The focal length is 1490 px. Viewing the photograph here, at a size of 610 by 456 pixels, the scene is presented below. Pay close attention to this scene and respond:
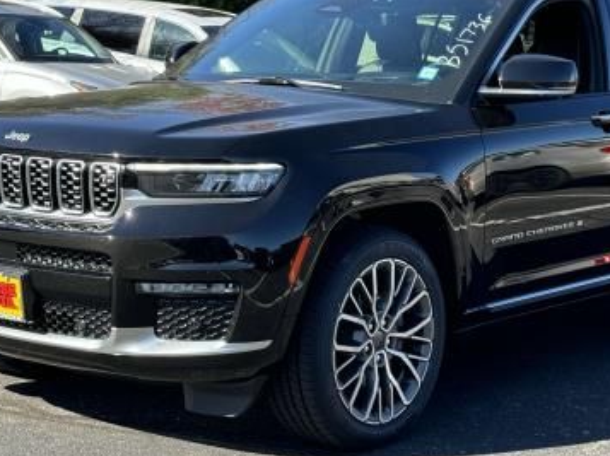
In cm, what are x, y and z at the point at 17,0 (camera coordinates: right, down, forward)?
(-306, -242, 1599)

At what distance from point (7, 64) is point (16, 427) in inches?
354

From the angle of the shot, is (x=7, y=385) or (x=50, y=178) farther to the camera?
(x=7, y=385)

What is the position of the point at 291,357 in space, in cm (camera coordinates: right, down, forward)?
(-5, 45, 525)

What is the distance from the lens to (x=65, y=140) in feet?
17.2

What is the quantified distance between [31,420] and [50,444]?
0.33m

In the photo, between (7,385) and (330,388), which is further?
(7,385)

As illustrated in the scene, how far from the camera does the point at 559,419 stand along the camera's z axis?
6.04 metres

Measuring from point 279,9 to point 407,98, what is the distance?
1272 mm

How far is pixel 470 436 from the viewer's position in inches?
227

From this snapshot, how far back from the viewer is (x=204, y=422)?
5.86 metres

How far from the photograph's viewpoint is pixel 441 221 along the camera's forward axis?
18.9 feet

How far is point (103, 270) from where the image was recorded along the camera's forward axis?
16.7ft

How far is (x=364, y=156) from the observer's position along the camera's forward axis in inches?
213

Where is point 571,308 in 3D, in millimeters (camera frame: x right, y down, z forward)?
(1180, 357, 6582)

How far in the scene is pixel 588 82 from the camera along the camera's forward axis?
6.70 meters

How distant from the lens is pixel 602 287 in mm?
6691

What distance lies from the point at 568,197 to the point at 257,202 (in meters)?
1.79

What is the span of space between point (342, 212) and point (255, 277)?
0.44 m

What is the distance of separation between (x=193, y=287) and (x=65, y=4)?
12394 millimetres

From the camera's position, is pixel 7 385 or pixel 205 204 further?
pixel 7 385
